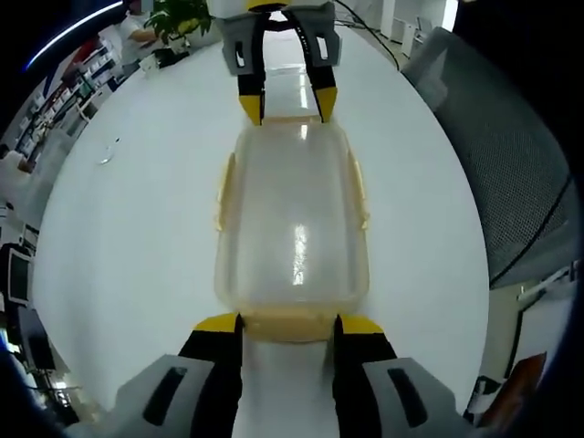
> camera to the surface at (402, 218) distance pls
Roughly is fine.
6 inches.
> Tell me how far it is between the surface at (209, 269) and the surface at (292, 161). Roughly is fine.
5 inches.
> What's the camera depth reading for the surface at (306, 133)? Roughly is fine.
7 inches.
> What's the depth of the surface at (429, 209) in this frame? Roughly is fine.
6 inches.
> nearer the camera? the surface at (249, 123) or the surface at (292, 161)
The surface at (292, 161).
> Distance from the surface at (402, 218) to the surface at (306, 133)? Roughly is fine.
5 inches.
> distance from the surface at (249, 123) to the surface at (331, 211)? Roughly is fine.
6 inches.
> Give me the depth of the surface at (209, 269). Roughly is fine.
6 inches.
